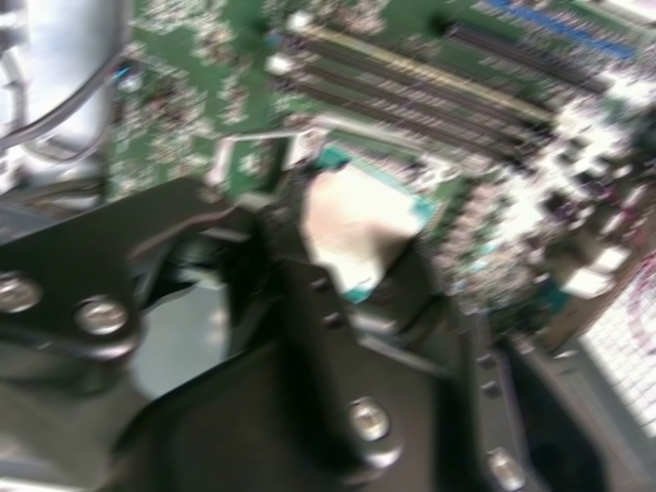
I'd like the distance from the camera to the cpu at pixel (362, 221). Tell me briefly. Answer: 0.144 m or so.
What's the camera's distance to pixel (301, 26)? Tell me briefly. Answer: The camera is 0.182 m from pixel (301, 26).
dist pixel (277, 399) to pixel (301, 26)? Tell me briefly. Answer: They're about 0.168 m apart.
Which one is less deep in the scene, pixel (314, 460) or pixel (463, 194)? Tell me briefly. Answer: Going with pixel (314, 460).
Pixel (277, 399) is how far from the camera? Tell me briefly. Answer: Maybe 0.069 m.
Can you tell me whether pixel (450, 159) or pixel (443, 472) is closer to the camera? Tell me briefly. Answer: The closer one is pixel (443, 472).
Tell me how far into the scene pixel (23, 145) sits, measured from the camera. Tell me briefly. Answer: Approximately 0.244 m.
